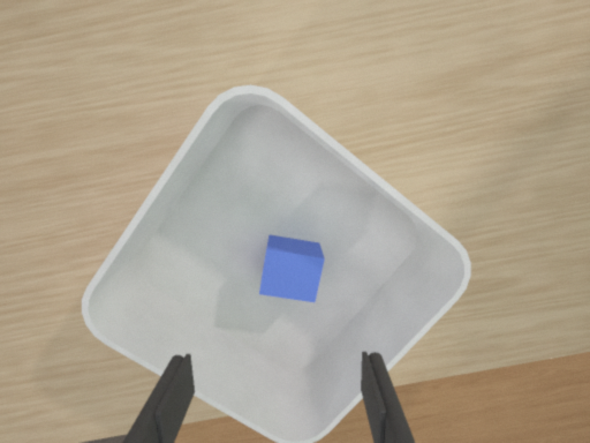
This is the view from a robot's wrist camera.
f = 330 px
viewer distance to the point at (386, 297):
29.6 centimeters
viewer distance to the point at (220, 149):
27.7 centimeters
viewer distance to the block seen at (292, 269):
26.5 centimeters
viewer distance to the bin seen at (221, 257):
30.2 centimeters
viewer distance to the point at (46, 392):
33.9 centimeters
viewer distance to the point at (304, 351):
33.1 centimeters
